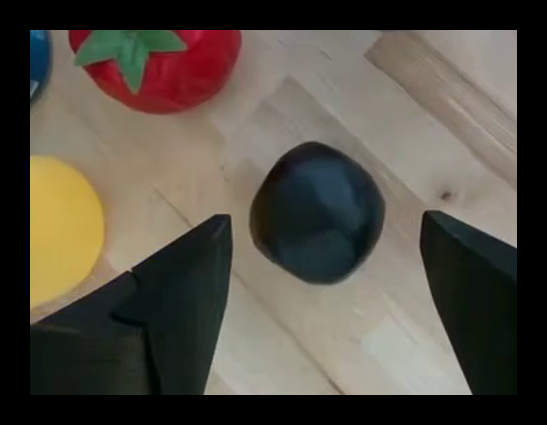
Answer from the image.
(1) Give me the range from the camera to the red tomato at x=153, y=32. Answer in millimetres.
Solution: It's 158mm away.
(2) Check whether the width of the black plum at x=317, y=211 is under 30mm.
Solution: No
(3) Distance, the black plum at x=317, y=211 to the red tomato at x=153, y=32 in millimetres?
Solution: Around 88mm.
